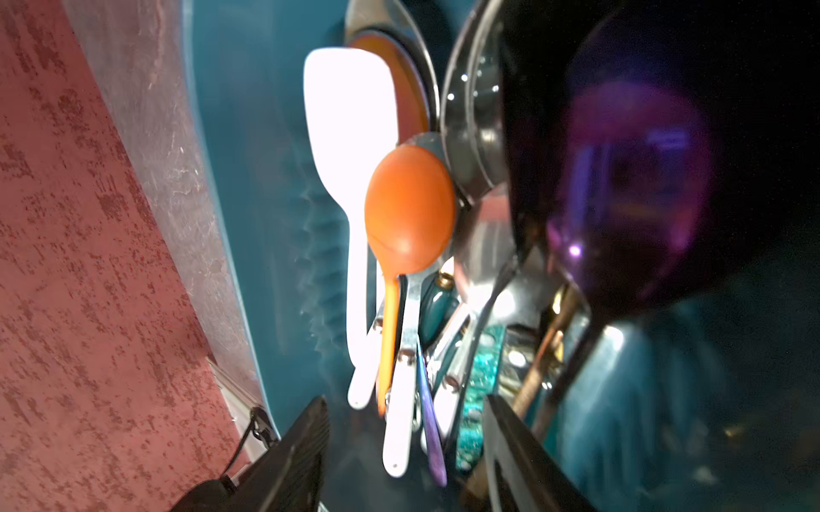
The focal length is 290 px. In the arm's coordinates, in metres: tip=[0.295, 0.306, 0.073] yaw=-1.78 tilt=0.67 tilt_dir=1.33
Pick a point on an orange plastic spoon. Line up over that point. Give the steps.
Orange plastic spoon: at (410, 208)
Spot straight below the gripper: (464, 345)
Error right in the picture ≈ -0.018 m
Error up in the picture ≈ 0.056 m
Picture right, in the arm's axes = (cos(yaw), sin(yaw)) = (cos(-1.78), sin(-1.78)) = (-0.208, -0.978)
Picture up, in the arm's axes = (-sin(yaw), cos(yaw)) = (0.978, -0.208)
Move = error right · picture right + error up · picture up = -0.018 · (-0.208, -0.978) + 0.056 · (0.978, -0.208) = (0.059, 0.006) m
Goal = tip + move = (0.295, 0.306) + (0.059, 0.006) = (0.354, 0.312) m
Distance to move = √(0.059² + 0.006²) = 0.059 m
Already lined up (within 0.02 m)? 0.059 ≥ 0.02, so no
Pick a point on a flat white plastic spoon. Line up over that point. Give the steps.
Flat white plastic spoon: at (350, 115)
Spot straight below the gripper: (464, 345)
Error right in the picture ≈ -0.052 m
Error up in the picture ≈ 0.083 m
Picture right, in the arm's axes = (cos(yaw), sin(yaw)) = (cos(-1.78), sin(-1.78)) = (-0.208, -0.978)
Picture up, in the arm's axes = (-sin(yaw), cos(yaw)) = (0.978, -0.208)
Move = error right · picture right + error up · picture up = -0.052 · (-0.208, -0.978) + 0.083 · (0.978, -0.208) = (0.092, 0.034) m
Goal = tip + move = (0.295, 0.306) + (0.092, 0.034) = (0.387, 0.340) m
Distance to move = √(0.092² + 0.034²) = 0.098 m
Already lined up (within 0.02 m)? 0.098 ≥ 0.02, so no
